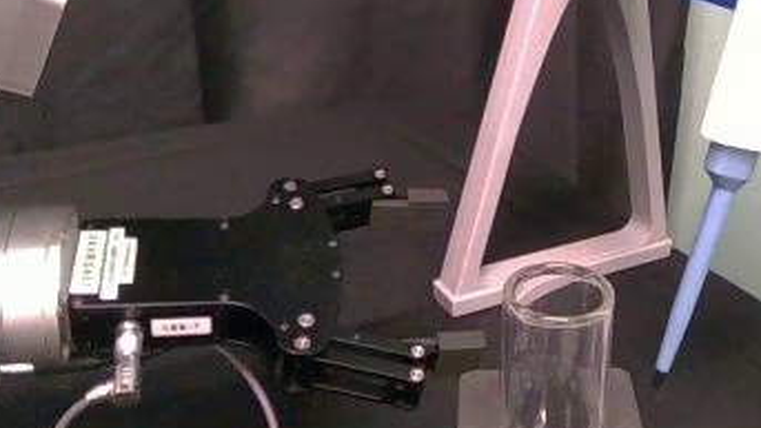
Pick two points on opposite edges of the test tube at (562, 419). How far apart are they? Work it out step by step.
Physical size ≈ 1.6 cm
Endpoints: (507, 418), (602, 420)
Apparent size = sqrt((602 - 507)^2 + (420 - 418)^2) = 95 px
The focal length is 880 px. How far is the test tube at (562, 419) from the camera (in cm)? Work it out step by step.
Distance from the camera = focal length * physical size / apparent size = 880 * 1.6 / 95 = 14.8 cm
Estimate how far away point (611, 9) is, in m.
0.497
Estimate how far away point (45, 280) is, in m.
0.297
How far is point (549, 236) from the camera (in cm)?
60.1
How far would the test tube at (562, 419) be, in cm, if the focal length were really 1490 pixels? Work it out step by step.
Distance from the camera = focal length * physical size / apparent size = 1490 * 1.6 / 95 = 25.1 cm
